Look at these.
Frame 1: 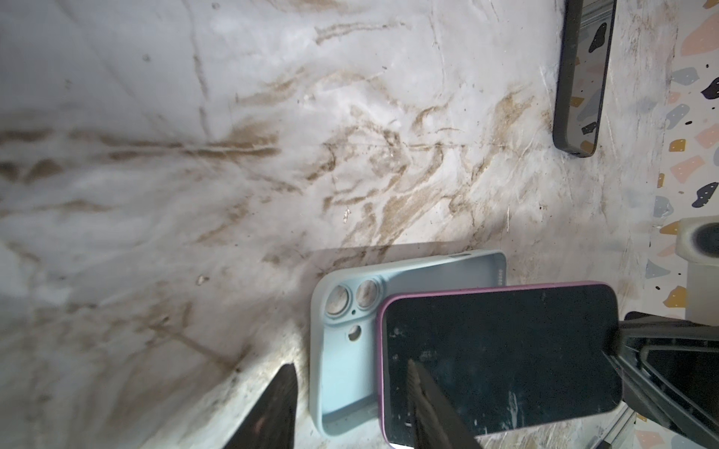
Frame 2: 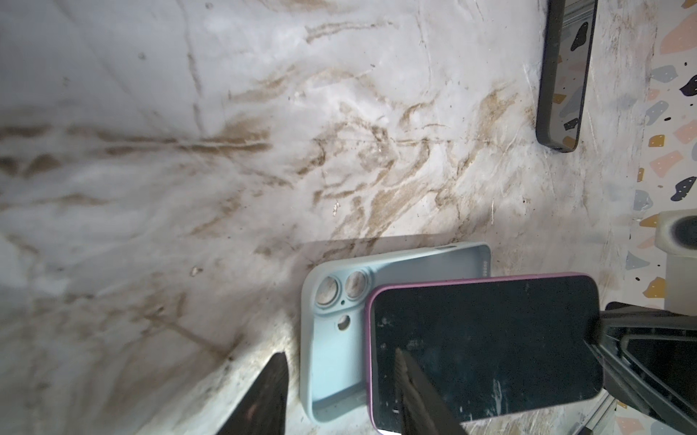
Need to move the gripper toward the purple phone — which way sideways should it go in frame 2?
Right.
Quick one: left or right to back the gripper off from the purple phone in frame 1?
Left.
